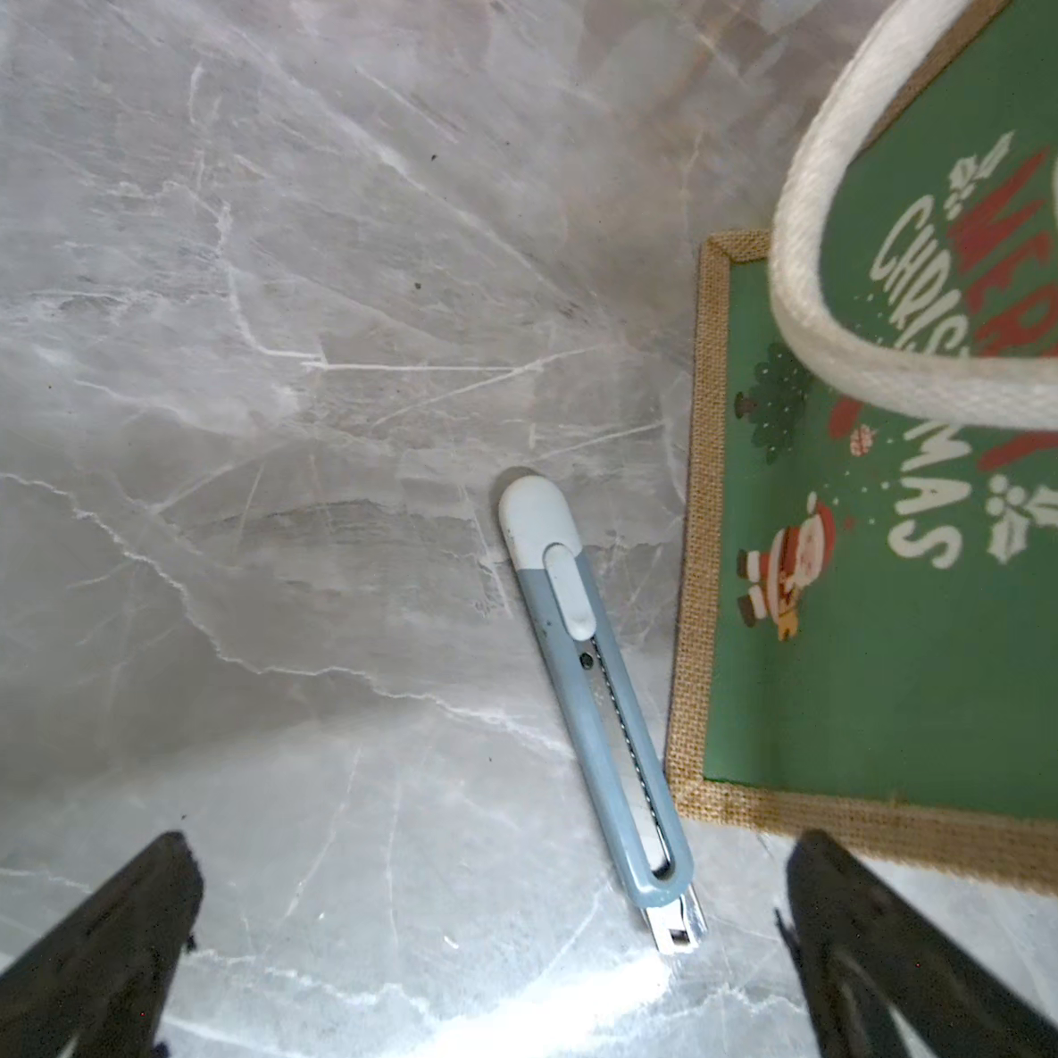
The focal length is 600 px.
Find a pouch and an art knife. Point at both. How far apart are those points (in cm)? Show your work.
Pouch: pixel (1028, 602), depth ≈ 13.5 cm
Art knife: pixel (597, 695), depth ≈ 21.9 cm
Gap across the image ≈ 9.2 cm
Depth gap = 21.9 - 13.5 = 8.4 cm
Straight-line distance = √(gap across the image² + depth gap²) = √(9.2² + 8.4²) = 12.5 cm
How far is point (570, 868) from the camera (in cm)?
21.0
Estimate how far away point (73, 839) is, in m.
0.170
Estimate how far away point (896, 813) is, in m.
0.154
